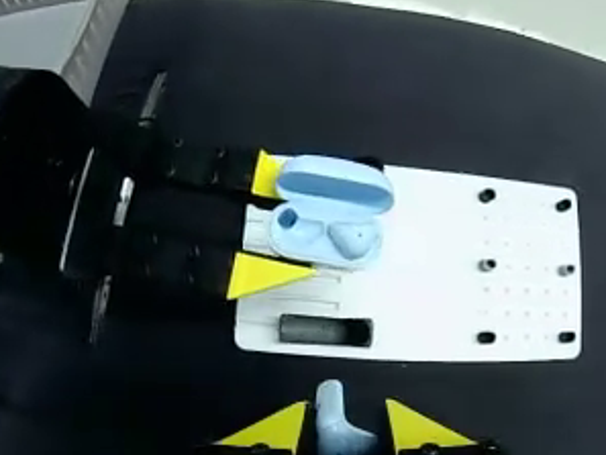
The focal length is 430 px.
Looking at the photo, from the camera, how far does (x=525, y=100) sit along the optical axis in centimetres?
37.4

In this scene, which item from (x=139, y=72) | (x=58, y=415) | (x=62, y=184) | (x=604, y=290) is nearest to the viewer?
(x=62, y=184)

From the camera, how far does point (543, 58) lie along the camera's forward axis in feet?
1.275

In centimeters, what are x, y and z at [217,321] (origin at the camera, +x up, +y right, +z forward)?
(-7.1, -6.7, 32.3)

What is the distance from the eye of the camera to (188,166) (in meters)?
0.189

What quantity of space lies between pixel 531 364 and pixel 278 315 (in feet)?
0.702

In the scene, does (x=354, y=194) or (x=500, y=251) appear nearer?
(x=354, y=194)

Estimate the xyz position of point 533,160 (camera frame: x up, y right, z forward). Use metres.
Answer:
(0.066, 0.212, 0.358)

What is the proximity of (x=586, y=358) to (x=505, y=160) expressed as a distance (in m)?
0.197

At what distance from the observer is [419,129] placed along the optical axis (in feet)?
1.192

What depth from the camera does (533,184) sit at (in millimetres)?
348

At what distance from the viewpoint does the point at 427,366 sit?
0.314m

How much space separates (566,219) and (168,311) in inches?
13.88

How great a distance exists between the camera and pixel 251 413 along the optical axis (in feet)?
1.005

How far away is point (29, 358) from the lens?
313 millimetres

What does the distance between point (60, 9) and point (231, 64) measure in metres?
0.254

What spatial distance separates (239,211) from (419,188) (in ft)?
0.482

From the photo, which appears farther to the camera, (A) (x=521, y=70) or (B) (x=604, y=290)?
(A) (x=521, y=70)

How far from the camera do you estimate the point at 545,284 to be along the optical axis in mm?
326

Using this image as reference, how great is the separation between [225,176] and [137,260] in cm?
5.3

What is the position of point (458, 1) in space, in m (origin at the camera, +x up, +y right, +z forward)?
(0.272, 0.173, 0.437)

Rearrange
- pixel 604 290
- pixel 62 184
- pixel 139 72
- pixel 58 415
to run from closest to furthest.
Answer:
pixel 62 184, pixel 58 415, pixel 604 290, pixel 139 72
